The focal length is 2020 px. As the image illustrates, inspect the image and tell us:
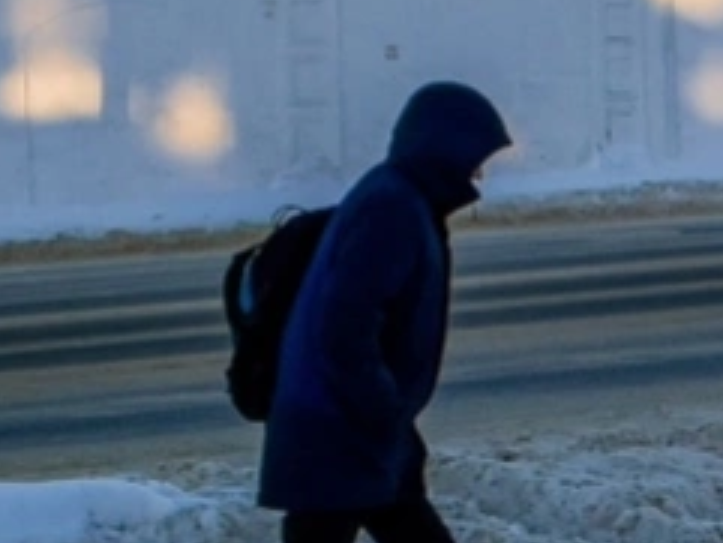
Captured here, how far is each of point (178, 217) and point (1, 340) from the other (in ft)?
31.4

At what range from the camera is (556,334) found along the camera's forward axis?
12257mm

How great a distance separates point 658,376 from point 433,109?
20.7 ft

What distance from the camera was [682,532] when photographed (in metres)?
6.57

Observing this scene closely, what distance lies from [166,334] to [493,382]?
3.14 m

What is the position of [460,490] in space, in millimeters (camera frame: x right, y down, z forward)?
(350, 768, 7164)

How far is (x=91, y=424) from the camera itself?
10099 millimetres

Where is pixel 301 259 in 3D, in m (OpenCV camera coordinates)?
(-0.14, -0.03, 4.67)

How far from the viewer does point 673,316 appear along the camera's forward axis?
1287cm

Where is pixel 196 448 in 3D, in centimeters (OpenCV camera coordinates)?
(-75, 80, 931)

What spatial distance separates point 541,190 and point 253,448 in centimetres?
1581

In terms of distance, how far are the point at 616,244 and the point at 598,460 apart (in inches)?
407

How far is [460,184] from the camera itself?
466 centimetres

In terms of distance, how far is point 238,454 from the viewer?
904 centimetres

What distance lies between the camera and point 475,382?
35.1 feet

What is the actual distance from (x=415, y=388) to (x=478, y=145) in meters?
0.58

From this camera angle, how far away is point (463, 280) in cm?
1514

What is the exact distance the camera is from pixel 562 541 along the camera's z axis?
6498mm
